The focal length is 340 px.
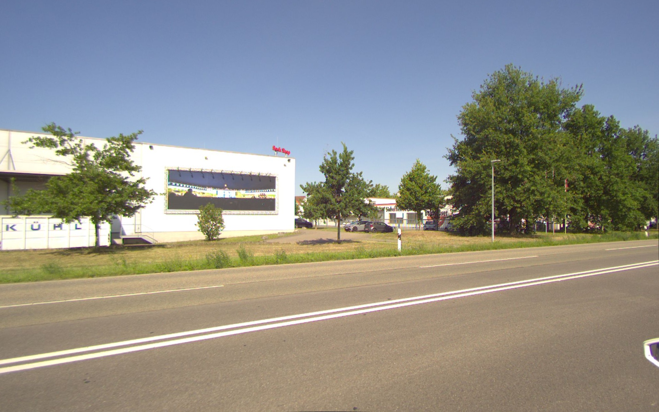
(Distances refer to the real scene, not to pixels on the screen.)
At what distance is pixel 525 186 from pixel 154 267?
29.7 meters

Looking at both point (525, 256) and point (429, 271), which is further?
point (525, 256)

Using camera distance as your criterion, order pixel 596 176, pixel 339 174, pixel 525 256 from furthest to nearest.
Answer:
pixel 596 176
pixel 339 174
pixel 525 256

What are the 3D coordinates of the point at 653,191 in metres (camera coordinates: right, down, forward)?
(42.30, -2.17, 44.45)

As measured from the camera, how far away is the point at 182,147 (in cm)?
3439

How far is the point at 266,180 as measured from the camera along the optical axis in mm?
38843

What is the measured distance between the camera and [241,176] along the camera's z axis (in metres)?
37.4

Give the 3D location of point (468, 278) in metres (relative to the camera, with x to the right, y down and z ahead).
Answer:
(3.07, 1.52, 7.57)

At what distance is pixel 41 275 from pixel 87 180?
9059 mm

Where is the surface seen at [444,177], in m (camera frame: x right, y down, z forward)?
(11.75, -3.11, 35.39)

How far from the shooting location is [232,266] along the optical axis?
1010 centimetres

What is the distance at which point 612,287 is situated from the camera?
676 cm

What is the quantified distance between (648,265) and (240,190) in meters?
33.8

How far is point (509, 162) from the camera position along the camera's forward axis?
105 feet

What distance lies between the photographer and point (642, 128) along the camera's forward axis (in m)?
48.0

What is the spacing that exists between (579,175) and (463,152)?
1627 centimetres

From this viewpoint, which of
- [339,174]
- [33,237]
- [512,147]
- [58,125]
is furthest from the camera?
[512,147]

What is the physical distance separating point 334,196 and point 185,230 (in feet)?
63.8

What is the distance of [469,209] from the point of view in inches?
1323

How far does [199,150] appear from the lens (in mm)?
35186

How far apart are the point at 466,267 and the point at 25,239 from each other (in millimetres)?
29021

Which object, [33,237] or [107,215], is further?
[33,237]

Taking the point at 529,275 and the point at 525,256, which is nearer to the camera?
the point at 529,275
